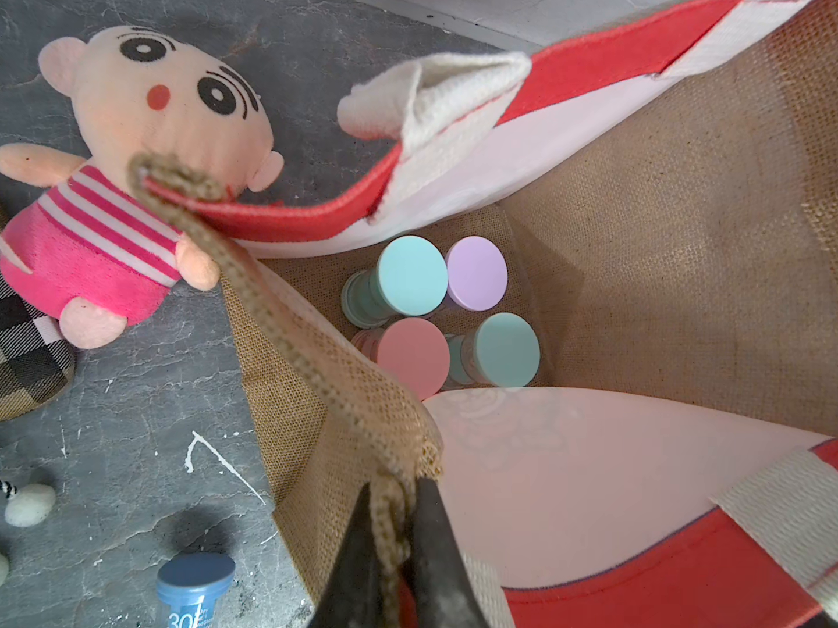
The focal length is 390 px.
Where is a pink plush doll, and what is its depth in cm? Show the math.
Pixel: (95, 260)
Opposite edges: (46, 313), (196, 48)
Size in the image = sqrt((196 - 46)^2 + (313 - 48)^2) = 305 px
True size: about 17.0 cm
Distance = focal length * true size / size in the image = 390 * 17.0 / 305 = 21.7 cm
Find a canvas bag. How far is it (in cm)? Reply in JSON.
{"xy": [728, 275], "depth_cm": 20.0}
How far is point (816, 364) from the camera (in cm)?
17.4
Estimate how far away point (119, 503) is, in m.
0.257
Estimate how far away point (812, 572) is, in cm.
13.1
